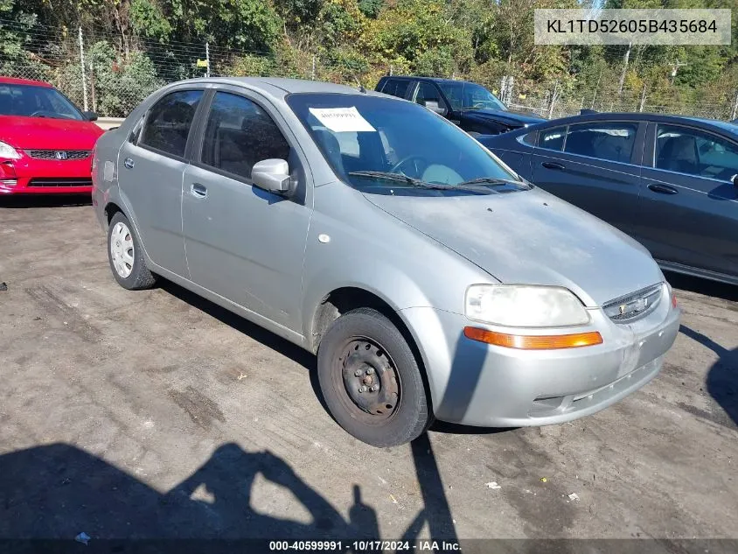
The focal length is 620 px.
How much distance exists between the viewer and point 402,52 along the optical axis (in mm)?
29968

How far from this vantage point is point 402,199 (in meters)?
3.21

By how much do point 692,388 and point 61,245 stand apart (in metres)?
5.74

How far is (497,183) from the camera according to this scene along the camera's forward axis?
3.89 meters

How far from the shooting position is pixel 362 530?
256 centimetres

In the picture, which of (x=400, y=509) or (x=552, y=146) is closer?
(x=400, y=509)

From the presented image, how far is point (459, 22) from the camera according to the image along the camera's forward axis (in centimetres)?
3490

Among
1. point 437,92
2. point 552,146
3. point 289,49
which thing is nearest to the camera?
point 552,146

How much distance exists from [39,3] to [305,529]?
19.6m

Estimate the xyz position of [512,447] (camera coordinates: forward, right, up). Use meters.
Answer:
(3.25, 0.76, -0.90)

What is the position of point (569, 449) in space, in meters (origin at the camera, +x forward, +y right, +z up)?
(3.26, 1.06, -0.91)

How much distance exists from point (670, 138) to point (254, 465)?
493cm

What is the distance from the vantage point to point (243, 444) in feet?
10.1

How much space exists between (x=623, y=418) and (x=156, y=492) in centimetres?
256

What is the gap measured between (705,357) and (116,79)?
1646 centimetres

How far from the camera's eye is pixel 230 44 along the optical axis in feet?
66.8

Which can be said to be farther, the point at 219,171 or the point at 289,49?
the point at 289,49

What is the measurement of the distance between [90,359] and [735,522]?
3613mm

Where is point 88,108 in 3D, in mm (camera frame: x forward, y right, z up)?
(16193, -7339, 4418)

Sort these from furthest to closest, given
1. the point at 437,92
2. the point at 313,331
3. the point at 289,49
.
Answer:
the point at 289,49
the point at 437,92
the point at 313,331

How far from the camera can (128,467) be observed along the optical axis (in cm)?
284

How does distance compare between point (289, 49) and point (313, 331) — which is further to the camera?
point (289, 49)

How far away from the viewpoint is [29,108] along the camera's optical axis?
8.14 m
